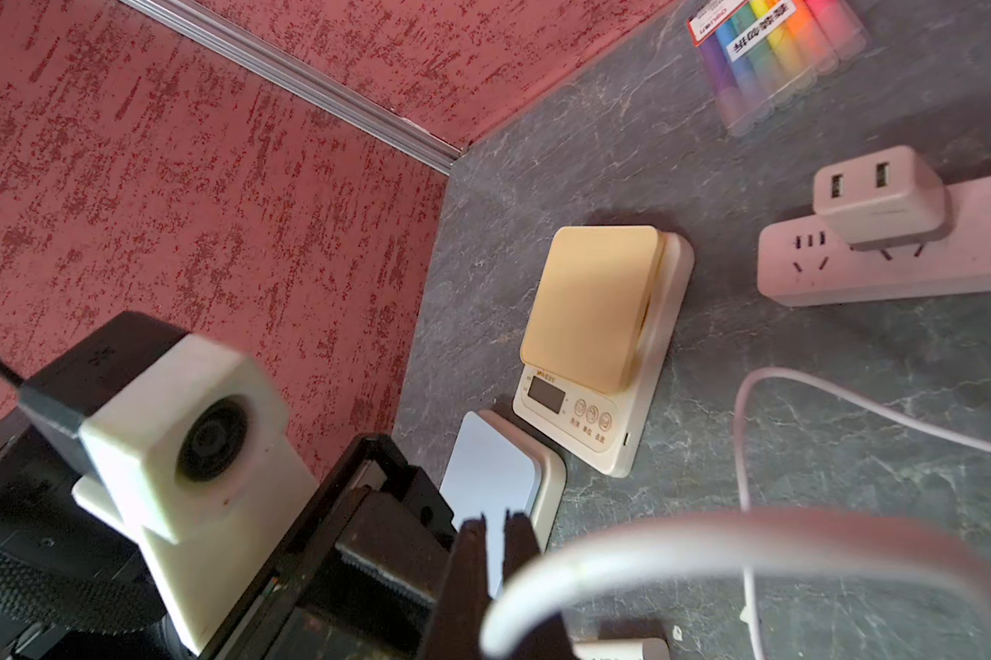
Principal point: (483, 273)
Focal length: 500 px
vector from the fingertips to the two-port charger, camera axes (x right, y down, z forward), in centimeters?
(17.4, -7.8, 12.8)
